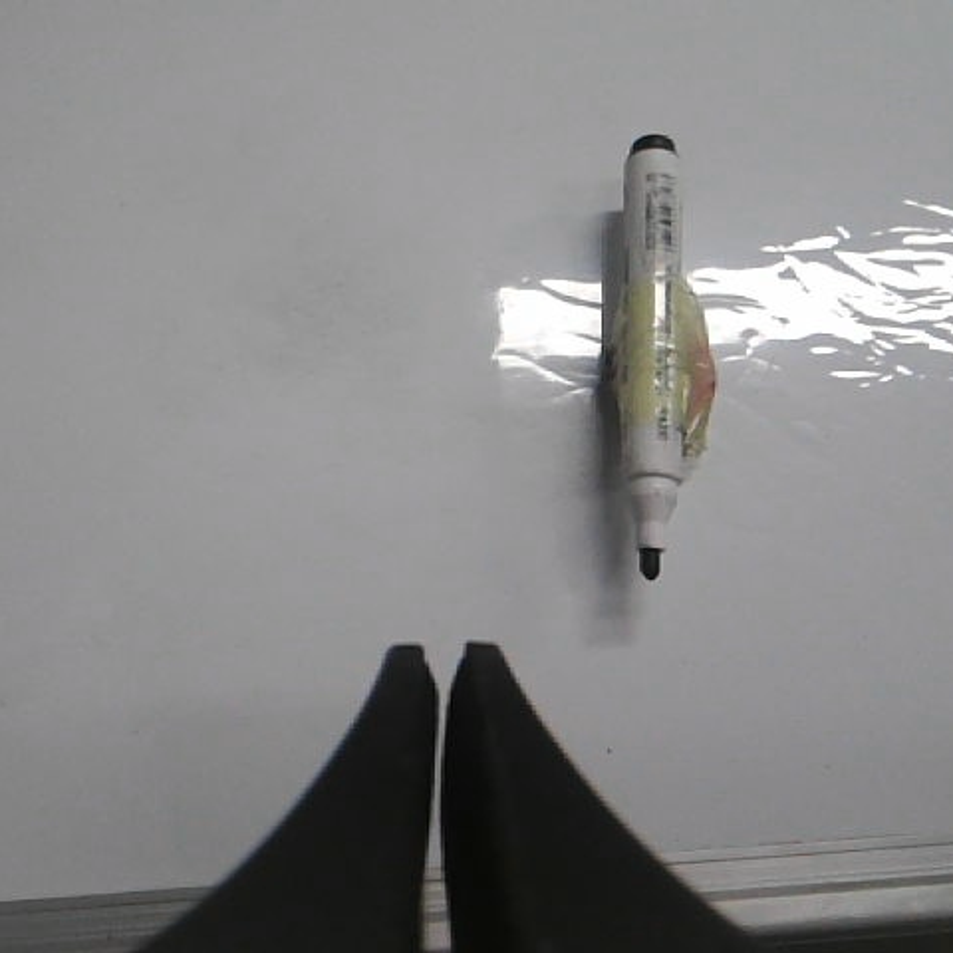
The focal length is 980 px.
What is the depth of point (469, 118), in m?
0.32
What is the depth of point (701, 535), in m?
0.27
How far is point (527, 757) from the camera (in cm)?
8.7
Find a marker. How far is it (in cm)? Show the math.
Position in the image: (664, 366)
Endpoints: (612, 362), (707, 350)
Span in the image = √((707 − 612)² + (362 − 350)²) = 96 px
Real span ≈ 2.5 cm
Distance from the camera = focal length × real span / span in the image = 980 × 2.5 / 96 = 25.5 cm
